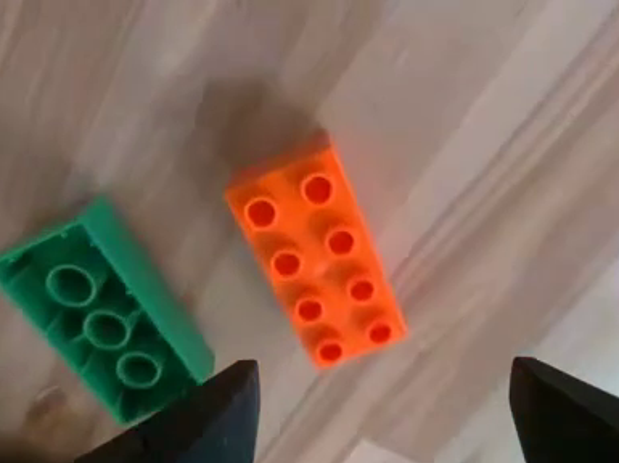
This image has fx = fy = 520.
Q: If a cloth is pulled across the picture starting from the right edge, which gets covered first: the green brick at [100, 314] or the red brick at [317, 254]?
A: the red brick
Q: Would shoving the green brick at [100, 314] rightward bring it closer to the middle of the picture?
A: yes
